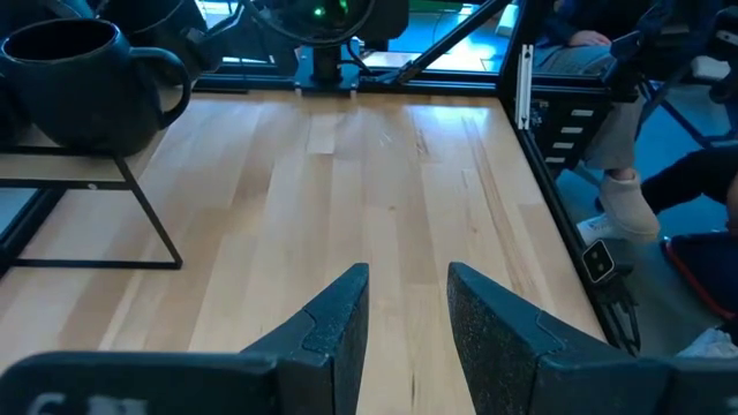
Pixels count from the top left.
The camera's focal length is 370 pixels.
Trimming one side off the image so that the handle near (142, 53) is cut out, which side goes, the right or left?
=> left
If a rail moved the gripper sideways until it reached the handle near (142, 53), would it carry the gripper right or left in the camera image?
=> left
